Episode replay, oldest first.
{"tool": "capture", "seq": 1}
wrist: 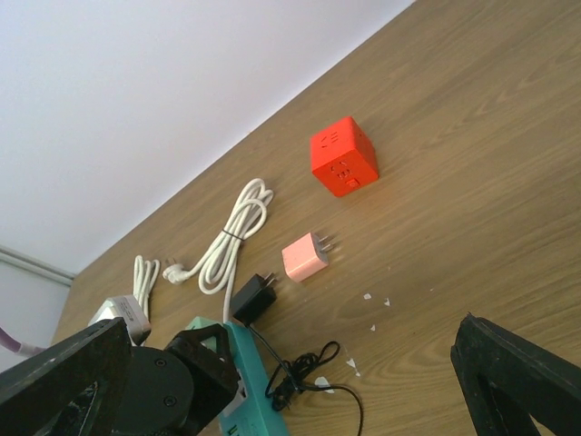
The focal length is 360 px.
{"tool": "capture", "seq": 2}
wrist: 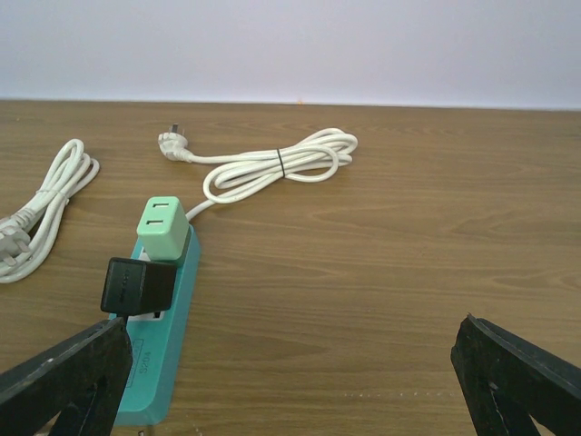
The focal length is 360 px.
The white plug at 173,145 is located 375 millimeters from the end effector's fingertips.
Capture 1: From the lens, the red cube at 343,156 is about 387 millimeters away.
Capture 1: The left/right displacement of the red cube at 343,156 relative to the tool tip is 56 millimeters right.
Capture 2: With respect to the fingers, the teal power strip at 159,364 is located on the left.
